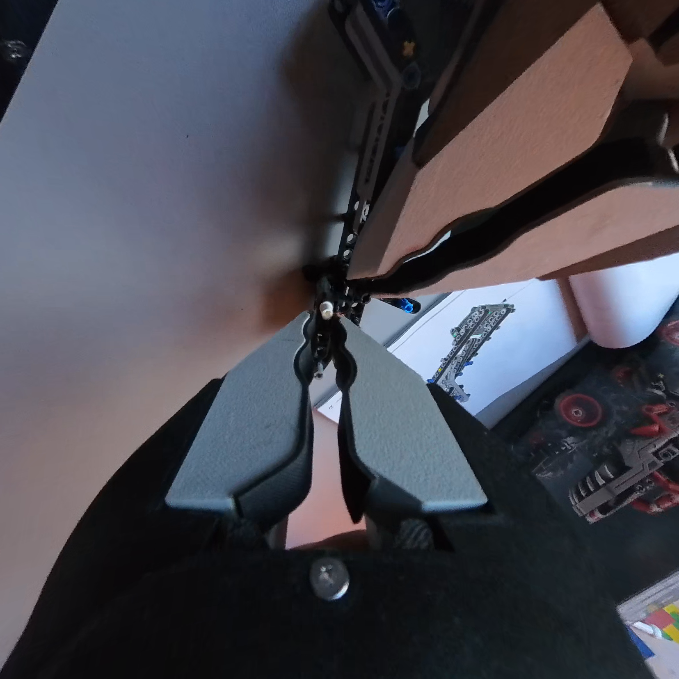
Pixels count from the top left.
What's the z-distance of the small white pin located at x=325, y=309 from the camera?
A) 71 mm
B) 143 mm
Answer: B)
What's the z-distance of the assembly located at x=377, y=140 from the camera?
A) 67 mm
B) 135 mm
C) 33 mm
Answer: B)
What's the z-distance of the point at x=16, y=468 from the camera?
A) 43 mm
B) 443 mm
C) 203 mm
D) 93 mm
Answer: C)
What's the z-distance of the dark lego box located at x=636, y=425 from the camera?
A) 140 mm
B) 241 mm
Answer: B)
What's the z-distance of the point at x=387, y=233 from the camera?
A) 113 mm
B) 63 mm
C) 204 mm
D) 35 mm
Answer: A)
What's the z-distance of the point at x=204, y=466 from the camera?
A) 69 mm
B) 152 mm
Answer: A)
